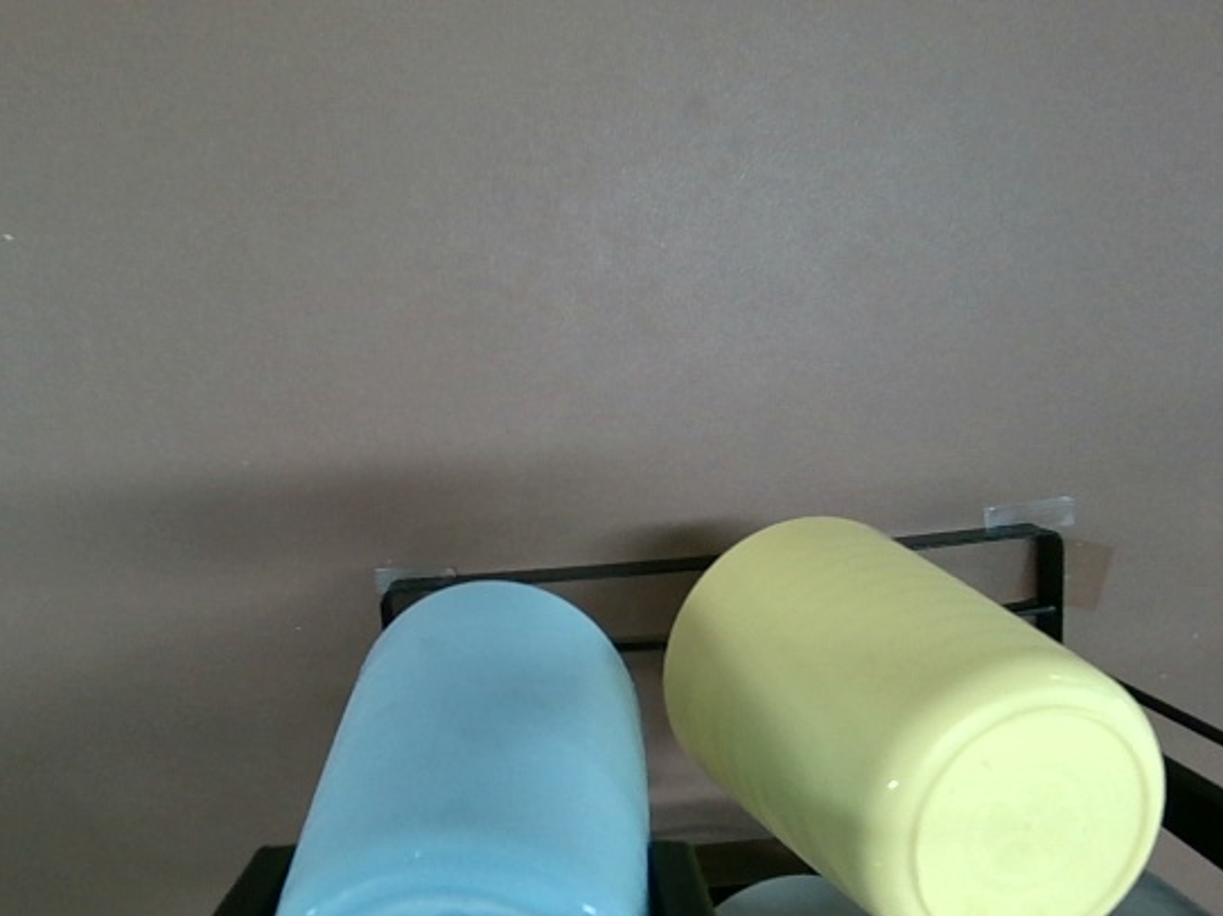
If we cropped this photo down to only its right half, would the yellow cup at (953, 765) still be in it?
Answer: yes
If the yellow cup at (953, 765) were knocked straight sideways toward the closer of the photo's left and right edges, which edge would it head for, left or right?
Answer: right
